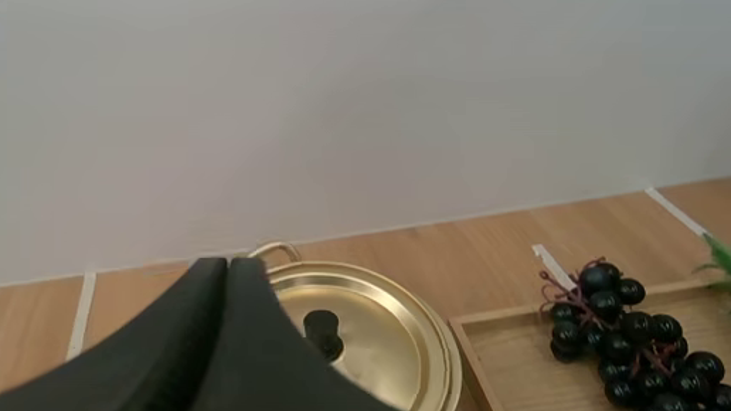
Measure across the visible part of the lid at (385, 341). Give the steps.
Actual span ≈ 15.4 cm
Edges: (289, 265), (457, 397)
Span in pixels = √((457 - 289)² + (397 - 265)²) = 214 px
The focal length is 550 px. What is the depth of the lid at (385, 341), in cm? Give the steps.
Distance = focal length × actual span / span in pixels = 550 × 15.4 / 214 = 39.6 cm
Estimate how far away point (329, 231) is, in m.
0.576
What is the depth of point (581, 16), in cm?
49.0
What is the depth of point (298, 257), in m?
0.535
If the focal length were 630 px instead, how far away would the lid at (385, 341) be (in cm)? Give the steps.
Distance = focal length × actual span / span in pixels = 630 × 15.4 / 214 = 45.3 cm
